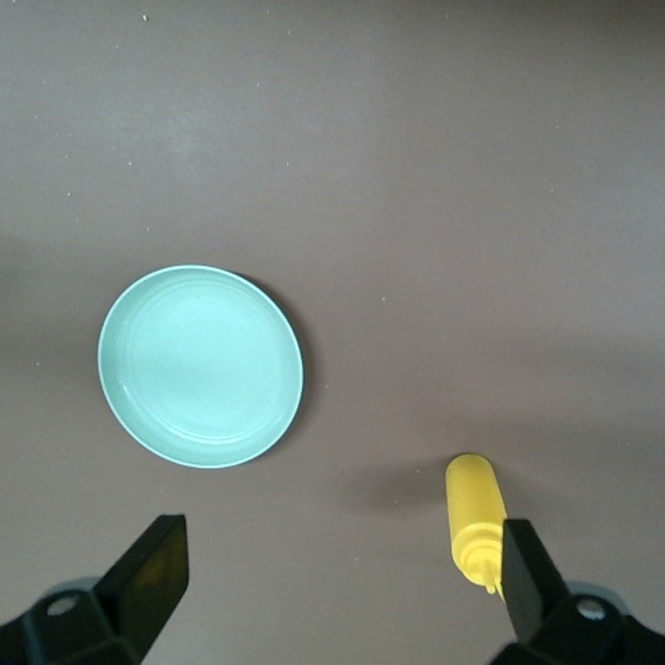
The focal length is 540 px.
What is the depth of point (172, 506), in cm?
56.4
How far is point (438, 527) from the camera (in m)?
0.55
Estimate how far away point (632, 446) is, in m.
0.51
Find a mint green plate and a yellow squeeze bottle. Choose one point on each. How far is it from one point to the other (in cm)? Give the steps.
Mint green plate: pixel (201, 367), depth: about 52.3 cm
Yellow squeeze bottle: pixel (474, 499), depth: about 41.3 cm
Offset across the image: about 26.6 cm
Depth offset = 52.3 - 41.3 = 11.0 cm
Total distance = sqrt(offset across the image^2 + depth offset^2) = sqrt(26.6^2 + 11.0^2) = 28.8 cm
